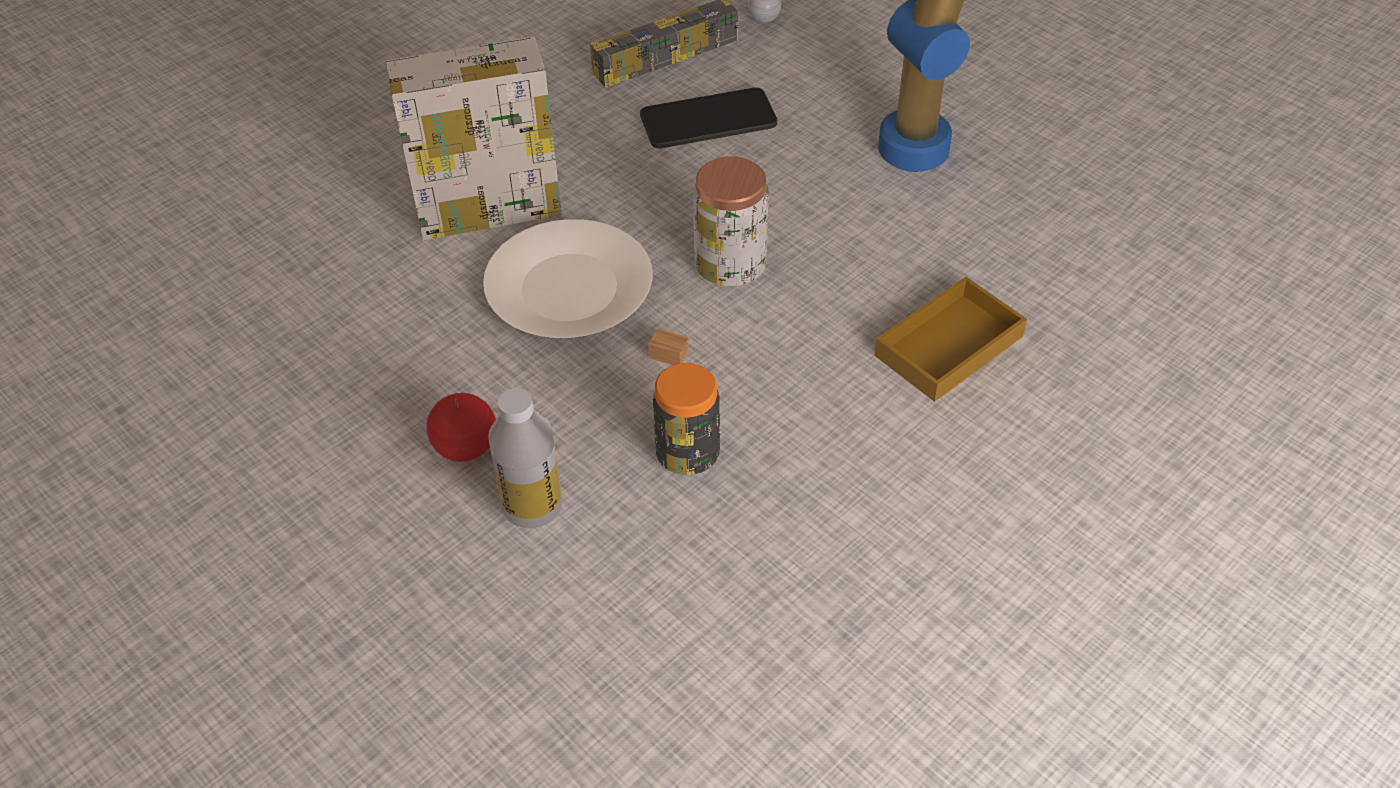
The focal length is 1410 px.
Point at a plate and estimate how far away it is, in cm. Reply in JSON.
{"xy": [567, 278], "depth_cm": 154.9}
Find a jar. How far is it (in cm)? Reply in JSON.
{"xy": [730, 221], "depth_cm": 146.4}
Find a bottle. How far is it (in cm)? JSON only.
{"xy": [525, 461], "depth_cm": 125.9}
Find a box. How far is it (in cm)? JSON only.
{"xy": [664, 42], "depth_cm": 177.6}
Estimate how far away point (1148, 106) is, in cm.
174.0
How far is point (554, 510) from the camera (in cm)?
133.4
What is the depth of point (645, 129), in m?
1.717
